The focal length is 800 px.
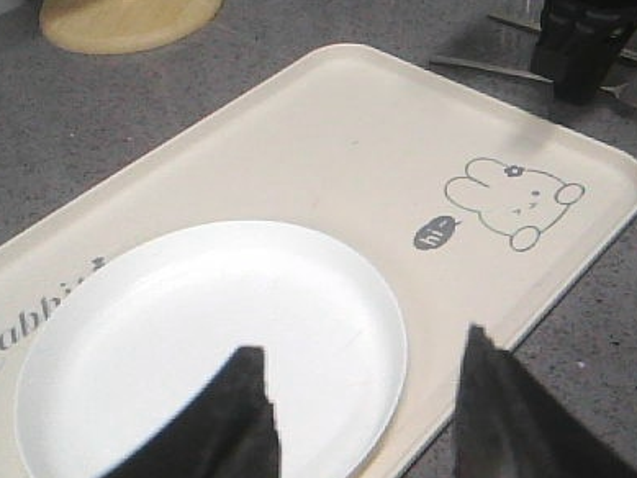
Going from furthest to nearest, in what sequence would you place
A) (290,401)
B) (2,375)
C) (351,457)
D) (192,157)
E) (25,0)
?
(25,0) > (192,157) > (2,375) > (290,401) > (351,457)

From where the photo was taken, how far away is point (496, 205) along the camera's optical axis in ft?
1.524

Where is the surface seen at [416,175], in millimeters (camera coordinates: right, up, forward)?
(61, 39, 492)

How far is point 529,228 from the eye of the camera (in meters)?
0.449

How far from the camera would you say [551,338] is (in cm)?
39.7

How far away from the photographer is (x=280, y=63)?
0.605 m

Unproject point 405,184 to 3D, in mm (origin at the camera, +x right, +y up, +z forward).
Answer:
(53, 34, 486)

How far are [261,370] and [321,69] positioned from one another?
1.623ft

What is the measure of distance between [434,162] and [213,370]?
7.61 inches

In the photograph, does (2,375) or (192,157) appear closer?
(2,375)

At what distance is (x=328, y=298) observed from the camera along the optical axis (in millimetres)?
420

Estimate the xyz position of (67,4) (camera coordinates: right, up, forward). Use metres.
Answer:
(-0.207, 0.195, 0.682)

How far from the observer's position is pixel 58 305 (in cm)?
41.9

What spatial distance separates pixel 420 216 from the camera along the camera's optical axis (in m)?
0.465

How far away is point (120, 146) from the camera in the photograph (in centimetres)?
55.1

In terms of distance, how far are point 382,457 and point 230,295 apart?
126 mm

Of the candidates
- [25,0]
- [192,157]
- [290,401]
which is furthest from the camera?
[25,0]

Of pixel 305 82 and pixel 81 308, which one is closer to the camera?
pixel 81 308

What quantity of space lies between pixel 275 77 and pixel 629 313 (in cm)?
29.3

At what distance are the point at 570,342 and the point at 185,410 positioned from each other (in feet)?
1.080

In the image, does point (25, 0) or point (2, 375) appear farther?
point (25, 0)

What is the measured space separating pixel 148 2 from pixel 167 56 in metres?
0.072

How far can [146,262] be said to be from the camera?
0.443m
